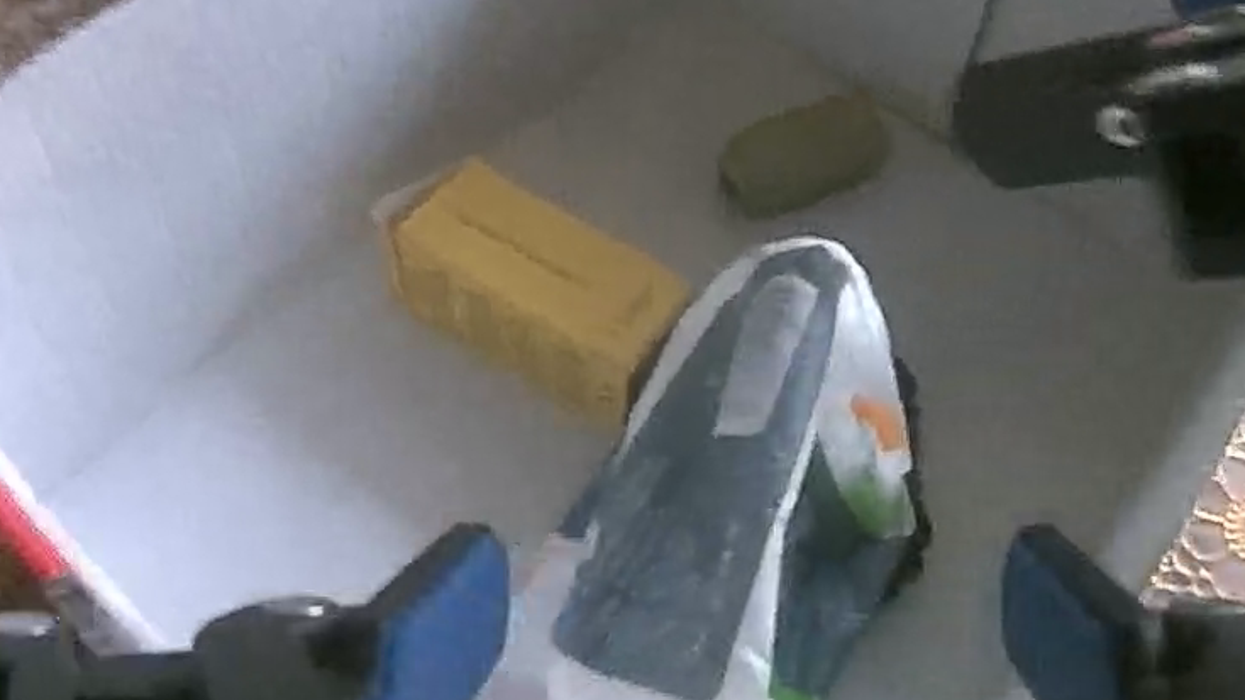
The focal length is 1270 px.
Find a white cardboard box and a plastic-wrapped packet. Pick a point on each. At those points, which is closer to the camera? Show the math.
White cardboard box: at (117, 280), depth ≈ 25.9 cm
Plastic-wrapped packet: at (691, 617), depth ≈ 21.9 cm
Depths: 21.9 < 25.9
Closer to the camera: plastic-wrapped packet
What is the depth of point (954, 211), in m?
0.370
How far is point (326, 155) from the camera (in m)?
0.302
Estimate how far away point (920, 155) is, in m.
0.382
